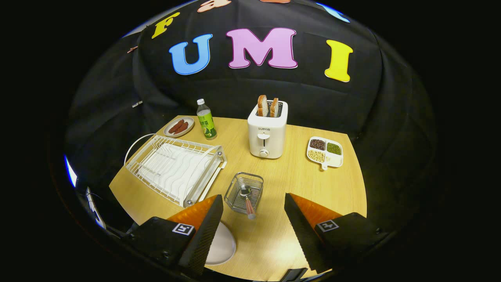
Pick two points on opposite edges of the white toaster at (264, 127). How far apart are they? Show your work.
Physical size ≈ 11.4 cm
Edges: (248, 126), (285, 130)
Size in the image = √((285 - 248)² + (130 - 126)²) = 37 px
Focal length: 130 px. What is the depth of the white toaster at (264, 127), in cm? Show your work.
Distance = focal length × physical size / size in the image = 130 × 11.4 / 37 = 40.1 cm
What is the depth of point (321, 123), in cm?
67.9
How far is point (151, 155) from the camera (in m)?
0.484
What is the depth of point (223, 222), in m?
0.275
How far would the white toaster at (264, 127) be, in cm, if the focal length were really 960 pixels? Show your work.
Distance = focal length × physical size / size in the image = 960 × 11.4 / 37 = 295.8 cm
